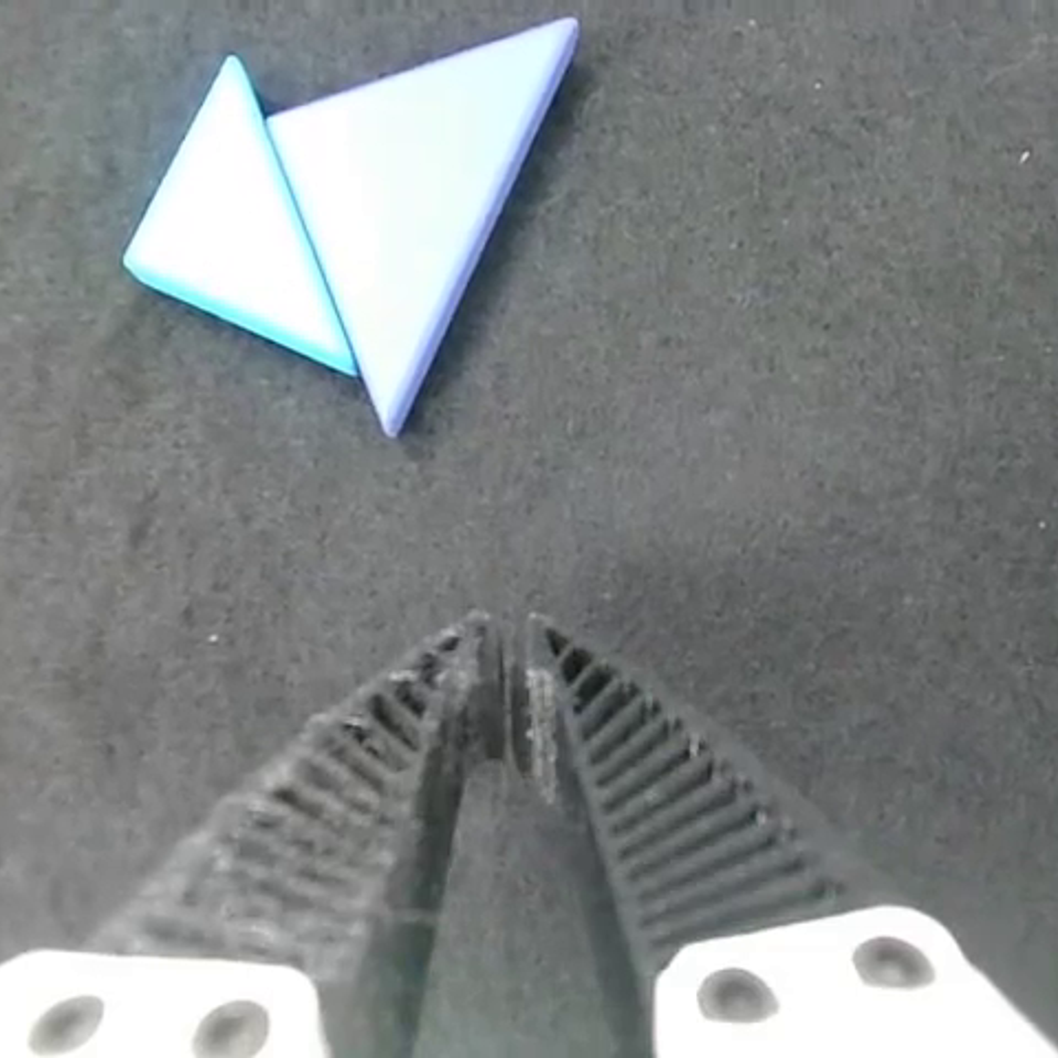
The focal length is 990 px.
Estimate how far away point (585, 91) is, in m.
0.16
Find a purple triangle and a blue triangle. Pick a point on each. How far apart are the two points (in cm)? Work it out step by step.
Purple triangle: at (426, 186), depth ≈ 14.5 cm
Blue triangle: at (230, 221), depth ≈ 14.2 cm
Difference in the image plane ≈ 2.8 cm
Depth difference = 14.5 − 14.2 = 0.3 cm
Total distance = √(difference in the image plane² + depth difference²) = √(2.8² + 0.3²) = 2.8 cm
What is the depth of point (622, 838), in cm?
9.4
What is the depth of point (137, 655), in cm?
14.4
